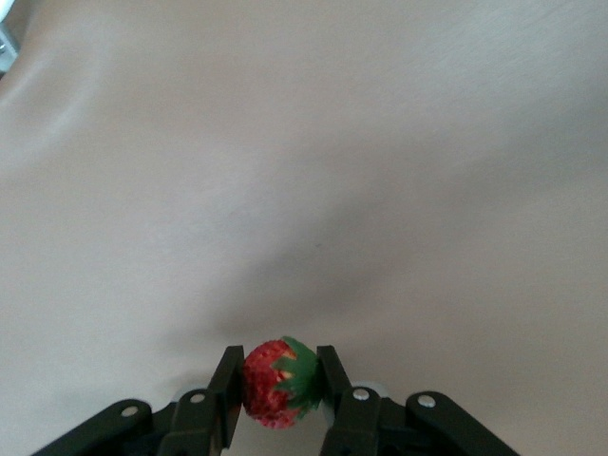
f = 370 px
Along the camera's viewing axis, point column 210, row 251 is 36 cm out.
The distance from the camera to point column 397, row 59 is 26 cm.
Looking at point column 440, row 420 and point column 302, row 256, the one further back is point column 302, row 256.
The distance between the lens and point column 332, row 256 is 33 cm.
